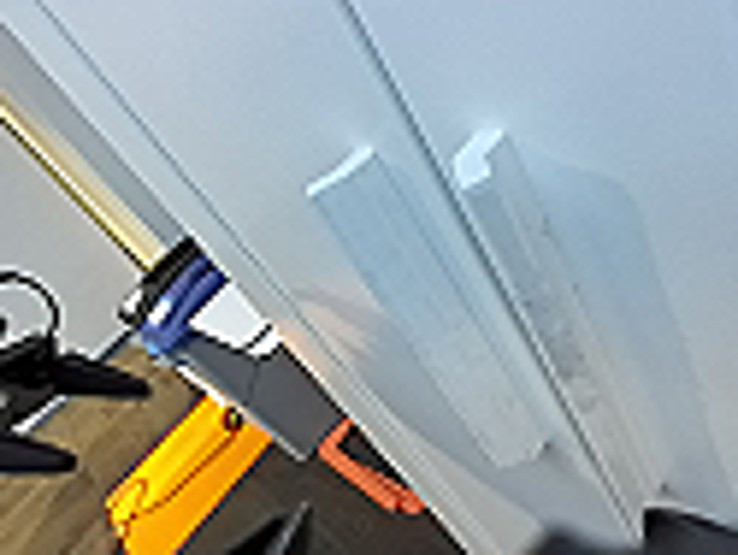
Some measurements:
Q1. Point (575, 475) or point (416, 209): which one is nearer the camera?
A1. Point (416, 209)

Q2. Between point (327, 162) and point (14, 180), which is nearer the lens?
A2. Point (327, 162)

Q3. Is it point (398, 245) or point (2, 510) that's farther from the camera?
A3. Point (2, 510)

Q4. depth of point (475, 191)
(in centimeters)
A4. About 15.4 cm

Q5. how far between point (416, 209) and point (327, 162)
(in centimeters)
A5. About 5.6 cm

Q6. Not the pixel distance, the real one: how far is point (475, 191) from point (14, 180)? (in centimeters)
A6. About 202.2 cm

